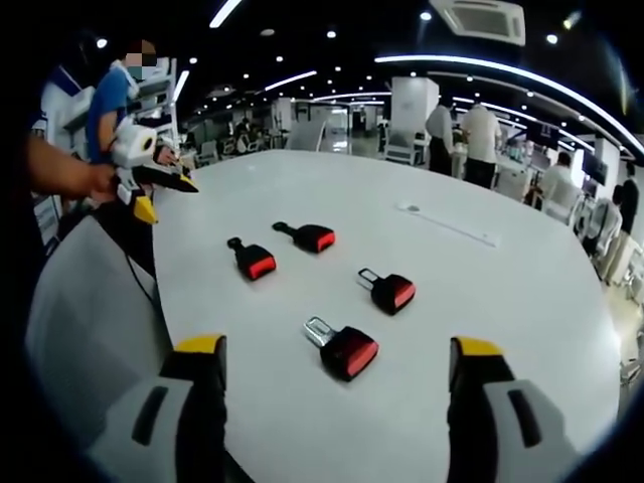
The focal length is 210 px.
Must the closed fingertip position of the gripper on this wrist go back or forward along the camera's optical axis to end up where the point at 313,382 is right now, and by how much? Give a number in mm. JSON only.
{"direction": "forward", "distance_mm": 59}

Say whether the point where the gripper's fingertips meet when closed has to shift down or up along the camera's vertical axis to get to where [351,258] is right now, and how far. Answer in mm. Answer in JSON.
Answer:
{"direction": "up", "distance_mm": 40}

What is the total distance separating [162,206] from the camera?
0.654 meters

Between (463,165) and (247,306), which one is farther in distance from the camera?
(463,165)

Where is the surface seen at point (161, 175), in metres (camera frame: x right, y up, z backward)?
(-0.272, 0.113, -0.248)

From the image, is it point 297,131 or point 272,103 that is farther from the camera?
point 272,103

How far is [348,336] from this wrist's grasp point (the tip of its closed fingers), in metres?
0.088

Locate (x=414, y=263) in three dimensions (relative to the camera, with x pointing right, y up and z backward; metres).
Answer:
(0.147, -0.031, -0.350)

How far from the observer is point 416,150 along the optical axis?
2.907 meters

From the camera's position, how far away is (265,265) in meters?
0.320

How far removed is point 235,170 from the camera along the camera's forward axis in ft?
3.422

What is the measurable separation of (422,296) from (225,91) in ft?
22.759

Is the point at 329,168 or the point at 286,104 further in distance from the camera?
the point at 286,104

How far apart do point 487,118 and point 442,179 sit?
6.435ft

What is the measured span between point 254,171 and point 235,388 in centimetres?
99.8

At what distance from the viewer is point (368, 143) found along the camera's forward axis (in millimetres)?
5147

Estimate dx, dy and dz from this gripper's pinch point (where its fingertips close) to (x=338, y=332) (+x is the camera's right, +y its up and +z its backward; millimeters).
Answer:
(5, -33, -92)

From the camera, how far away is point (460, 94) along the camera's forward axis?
362.1 centimetres

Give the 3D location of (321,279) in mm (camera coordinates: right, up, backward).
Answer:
(-13, -51, -322)

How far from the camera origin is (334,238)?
1.288ft

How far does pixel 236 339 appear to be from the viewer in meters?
0.225

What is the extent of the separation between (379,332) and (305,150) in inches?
64.12

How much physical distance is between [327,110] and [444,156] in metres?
4.653

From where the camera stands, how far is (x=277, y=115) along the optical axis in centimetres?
538.3

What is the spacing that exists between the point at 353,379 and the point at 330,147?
6.111 metres

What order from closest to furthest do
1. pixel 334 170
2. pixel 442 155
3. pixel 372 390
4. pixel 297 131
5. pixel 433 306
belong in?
1. pixel 372 390
2. pixel 433 306
3. pixel 334 170
4. pixel 297 131
5. pixel 442 155

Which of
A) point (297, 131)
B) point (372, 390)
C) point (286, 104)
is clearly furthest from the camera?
point (286, 104)
